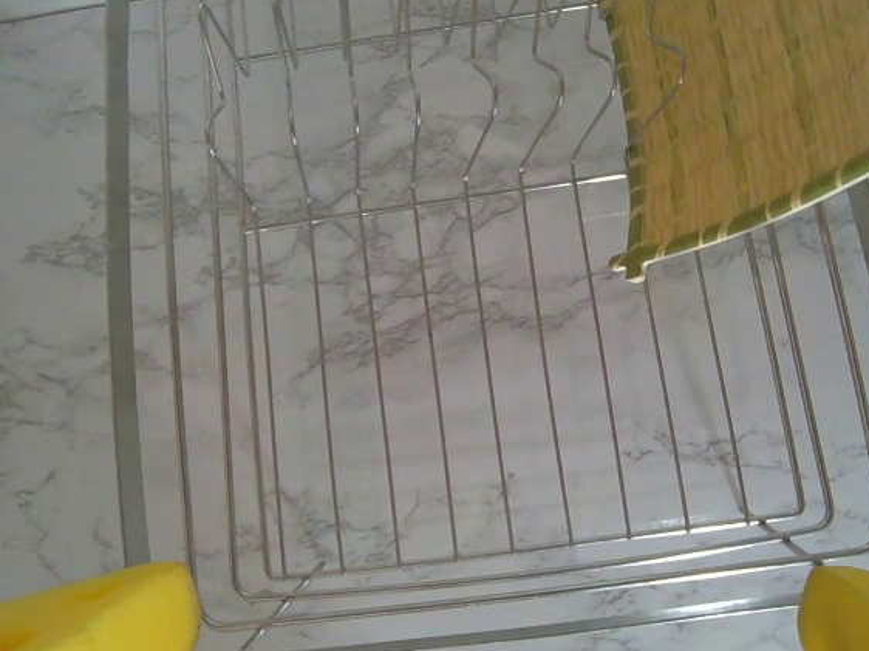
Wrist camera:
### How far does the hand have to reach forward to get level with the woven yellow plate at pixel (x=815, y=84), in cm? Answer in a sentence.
The approach depth from the fingertips to the woven yellow plate at pixel (x=815, y=84) is about 19.3 centimeters.

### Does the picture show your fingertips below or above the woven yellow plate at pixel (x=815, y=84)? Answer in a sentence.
In the picture, the fingertips are below the woven yellow plate at pixel (x=815, y=84).

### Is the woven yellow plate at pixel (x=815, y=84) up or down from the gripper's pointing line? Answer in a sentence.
In the gripper's frame, pointing straight at the woven yellow plate at pixel (x=815, y=84) requires the gripper to move up.

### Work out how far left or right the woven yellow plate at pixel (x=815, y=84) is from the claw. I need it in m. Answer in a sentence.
The lateral offset of the woven yellow plate at pixel (x=815, y=84) from the gripper fingertips is 0.124 meters right.

